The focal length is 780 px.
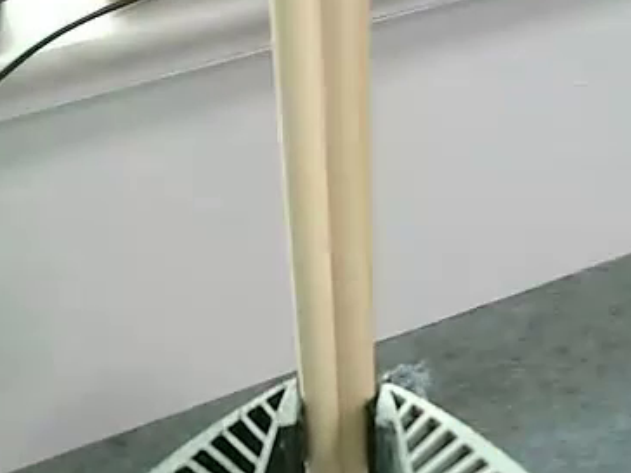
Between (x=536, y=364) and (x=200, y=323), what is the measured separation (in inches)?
9.02

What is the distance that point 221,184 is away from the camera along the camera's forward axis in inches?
18.30

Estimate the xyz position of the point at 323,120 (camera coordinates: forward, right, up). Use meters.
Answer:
(0.109, 0.001, 0.016)

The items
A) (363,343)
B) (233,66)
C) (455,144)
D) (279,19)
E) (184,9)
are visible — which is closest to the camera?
(279,19)

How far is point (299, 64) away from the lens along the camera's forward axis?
106 millimetres

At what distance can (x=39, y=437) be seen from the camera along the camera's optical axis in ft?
1.756

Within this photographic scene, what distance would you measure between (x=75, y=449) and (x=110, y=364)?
8.1 cm

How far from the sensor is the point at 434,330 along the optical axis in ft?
1.877

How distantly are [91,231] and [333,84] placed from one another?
376 mm

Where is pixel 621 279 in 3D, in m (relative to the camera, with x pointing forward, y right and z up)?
(0.573, 0.228, -0.032)

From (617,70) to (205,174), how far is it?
268mm

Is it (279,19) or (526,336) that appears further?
(526,336)

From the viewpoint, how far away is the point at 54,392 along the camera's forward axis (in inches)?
20.37

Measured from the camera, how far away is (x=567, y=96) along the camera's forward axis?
49.8 centimetres

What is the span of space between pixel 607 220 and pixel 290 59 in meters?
0.514

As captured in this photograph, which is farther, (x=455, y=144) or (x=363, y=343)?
(x=455, y=144)

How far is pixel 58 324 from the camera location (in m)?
0.489

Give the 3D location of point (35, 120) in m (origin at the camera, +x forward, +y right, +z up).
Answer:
(0.413, -0.142, 0.059)

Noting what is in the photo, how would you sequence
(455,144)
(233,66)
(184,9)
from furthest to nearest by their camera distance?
(455,144) > (233,66) > (184,9)

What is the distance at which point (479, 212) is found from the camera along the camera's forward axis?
1.747 feet

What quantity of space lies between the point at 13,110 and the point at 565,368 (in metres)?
0.370

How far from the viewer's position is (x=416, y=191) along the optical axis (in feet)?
1.668

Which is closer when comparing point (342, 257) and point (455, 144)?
point (342, 257)
